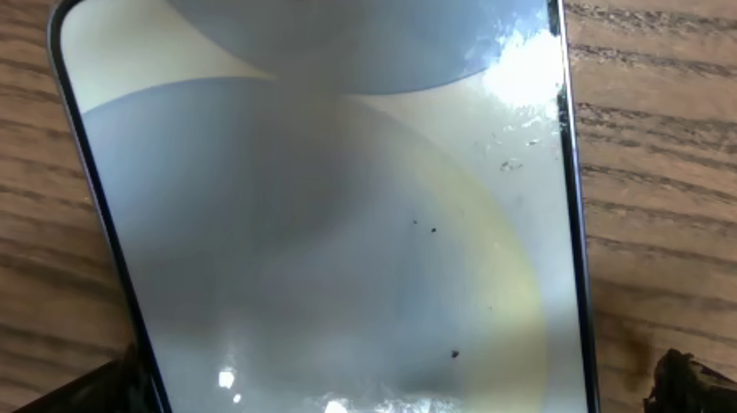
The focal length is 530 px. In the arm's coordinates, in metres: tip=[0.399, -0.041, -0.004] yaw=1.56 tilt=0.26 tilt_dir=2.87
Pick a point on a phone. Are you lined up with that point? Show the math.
Phone: at (316, 90)
Where the gripper would land: (407, 379)
Error right in the image ≈ -0.016 m
Error up in the image ≈ 0.052 m
Image right, in the arm's axes = (cos(yaw), sin(yaw)) = (cos(1.56), sin(1.56)) = (0.011, 1.000)
Image up, in the arm's axes = (-sin(yaw), cos(yaw)) = (-1.000, 0.011)
Move = error right · image right + error up · image up = -0.016 · (0.011, 1.000) + 0.052 · (-1.000, 0.011) = (-0.052, -0.015) m
Goal = tip + move = (0.399, -0.041) + (-0.052, -0.015) = (0.347, -0.056) m
Distance to move = √((-0.052)² + (-0.015)²) = 0.054 m
Lined up (within 0.02 m)? 0.054 ≥ 0.02, so no
